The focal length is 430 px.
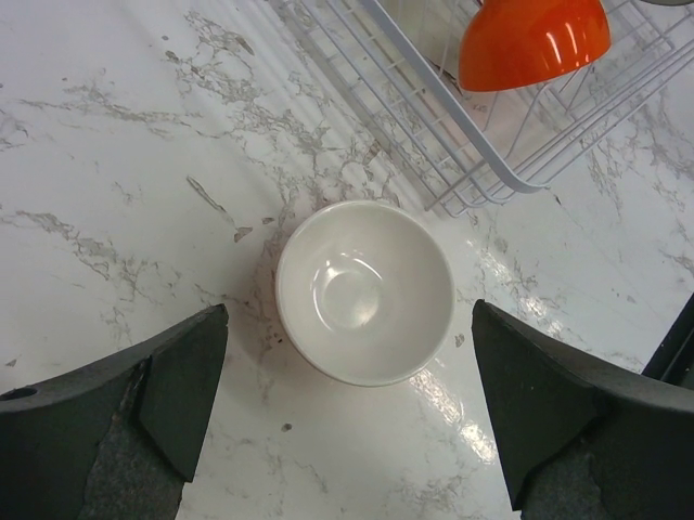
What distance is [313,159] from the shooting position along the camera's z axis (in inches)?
13.30

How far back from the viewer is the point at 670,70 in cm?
48.2

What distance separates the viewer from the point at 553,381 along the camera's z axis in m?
0.088

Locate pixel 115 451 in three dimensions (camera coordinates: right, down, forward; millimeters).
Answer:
(-45, 36, 80)

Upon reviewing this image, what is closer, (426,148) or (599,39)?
(599,39)

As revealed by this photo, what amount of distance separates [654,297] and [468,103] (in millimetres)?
251

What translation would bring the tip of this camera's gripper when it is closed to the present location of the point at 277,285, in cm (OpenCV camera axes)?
(-4.3, -0.5, 9.9)

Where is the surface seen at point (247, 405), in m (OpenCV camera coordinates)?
(-0.070, 0.096, 0.280)

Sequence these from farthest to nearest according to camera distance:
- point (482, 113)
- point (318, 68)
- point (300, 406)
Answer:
point (482, 113)
point (318, 68)
point (300, 406)

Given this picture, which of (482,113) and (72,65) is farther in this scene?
(482,113)

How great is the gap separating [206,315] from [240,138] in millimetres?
229

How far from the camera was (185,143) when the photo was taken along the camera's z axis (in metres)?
0.314

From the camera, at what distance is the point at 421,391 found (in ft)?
1.027

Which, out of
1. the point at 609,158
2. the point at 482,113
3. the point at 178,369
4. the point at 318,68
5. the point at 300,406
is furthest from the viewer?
the point at 609,158

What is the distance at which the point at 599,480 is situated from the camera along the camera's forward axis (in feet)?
0.238

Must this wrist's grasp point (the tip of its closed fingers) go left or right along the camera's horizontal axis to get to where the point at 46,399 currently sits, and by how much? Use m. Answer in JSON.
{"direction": "left", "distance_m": 0.050}

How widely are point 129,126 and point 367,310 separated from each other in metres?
0.220

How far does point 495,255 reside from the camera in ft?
1.178

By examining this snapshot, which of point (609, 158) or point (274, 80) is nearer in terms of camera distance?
point (274, 80)

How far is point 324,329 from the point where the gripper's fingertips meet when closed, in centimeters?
16.0

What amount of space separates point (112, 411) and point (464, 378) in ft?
0.933

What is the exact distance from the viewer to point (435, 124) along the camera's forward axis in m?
0.378

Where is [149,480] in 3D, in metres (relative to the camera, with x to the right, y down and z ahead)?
(-0.045, 0.048, 0.093)

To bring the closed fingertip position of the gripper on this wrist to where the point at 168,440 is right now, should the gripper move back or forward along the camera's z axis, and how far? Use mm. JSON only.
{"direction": "back", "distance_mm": 47}

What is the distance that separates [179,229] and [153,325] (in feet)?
0.225

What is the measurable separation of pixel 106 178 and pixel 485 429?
32.9 cm

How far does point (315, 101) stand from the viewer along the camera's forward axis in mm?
352
